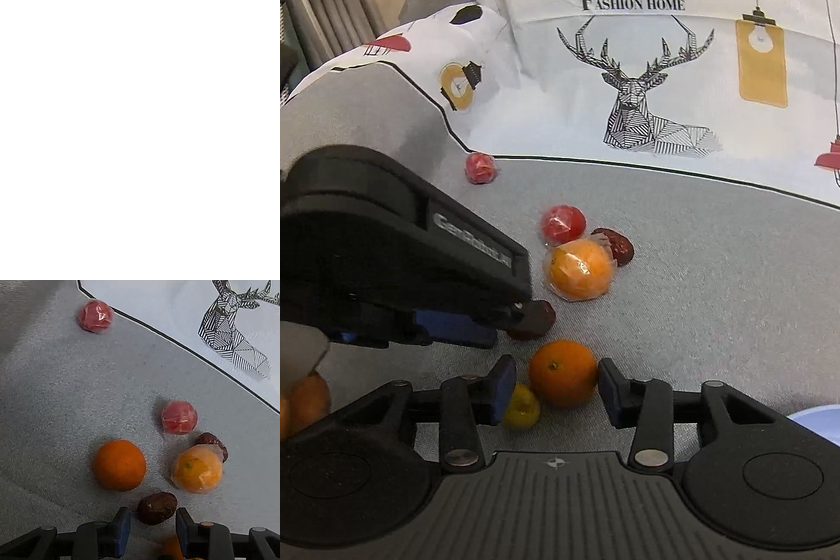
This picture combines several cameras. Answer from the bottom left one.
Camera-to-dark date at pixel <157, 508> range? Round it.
Its depth is about 7 inches.
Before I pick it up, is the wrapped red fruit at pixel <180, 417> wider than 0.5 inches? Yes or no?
yes
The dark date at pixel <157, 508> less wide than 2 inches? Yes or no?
yes
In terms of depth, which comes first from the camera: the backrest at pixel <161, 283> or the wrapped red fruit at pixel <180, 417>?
The wrapped red fruit is nearer.
